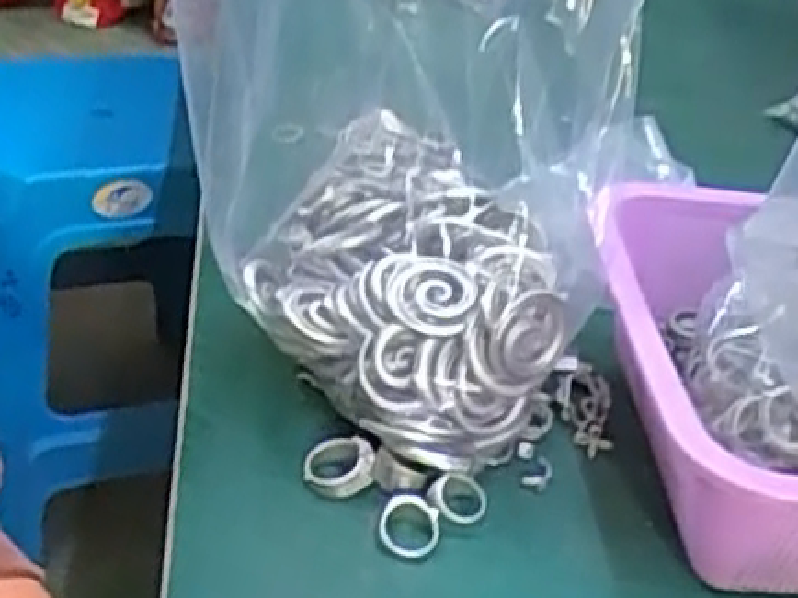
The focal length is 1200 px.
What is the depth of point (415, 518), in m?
0.465
